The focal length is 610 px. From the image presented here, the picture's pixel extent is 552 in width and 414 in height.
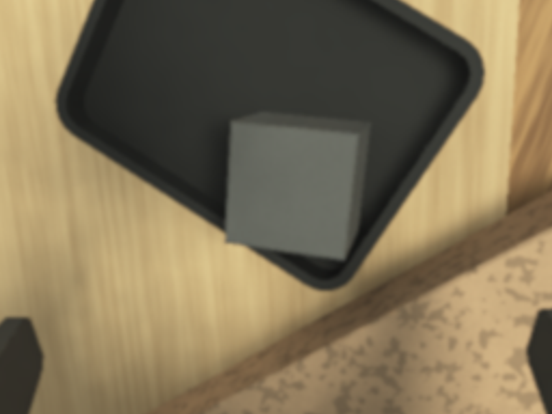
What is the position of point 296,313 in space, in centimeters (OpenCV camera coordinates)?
(0.7, 3.6, 20.3)

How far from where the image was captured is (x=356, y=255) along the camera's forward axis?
0.18 metres

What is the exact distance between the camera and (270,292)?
8.02 inches

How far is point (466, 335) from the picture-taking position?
0.16m

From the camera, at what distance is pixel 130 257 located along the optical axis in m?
0.21

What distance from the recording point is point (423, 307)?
159 millimetres

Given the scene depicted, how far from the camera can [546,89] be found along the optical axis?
0.17 m

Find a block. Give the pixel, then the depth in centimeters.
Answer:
(296, 184), 15.6 centimeters

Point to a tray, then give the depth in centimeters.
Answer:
(255, 46), 18.4 centimeters

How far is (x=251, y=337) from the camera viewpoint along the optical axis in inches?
8.23

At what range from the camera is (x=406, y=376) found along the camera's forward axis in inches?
6.48
